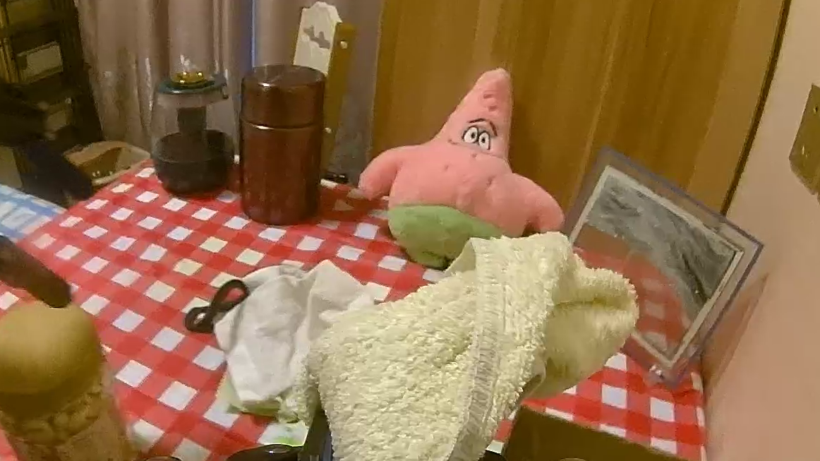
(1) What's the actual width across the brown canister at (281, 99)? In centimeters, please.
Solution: 10.5 cm
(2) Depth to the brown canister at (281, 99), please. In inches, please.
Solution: 23.5 in
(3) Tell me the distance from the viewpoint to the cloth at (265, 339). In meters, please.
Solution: 0.438 m
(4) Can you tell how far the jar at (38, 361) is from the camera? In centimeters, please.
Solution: 28.7 cm
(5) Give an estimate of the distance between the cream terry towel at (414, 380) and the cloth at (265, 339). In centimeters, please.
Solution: 35.0 cm
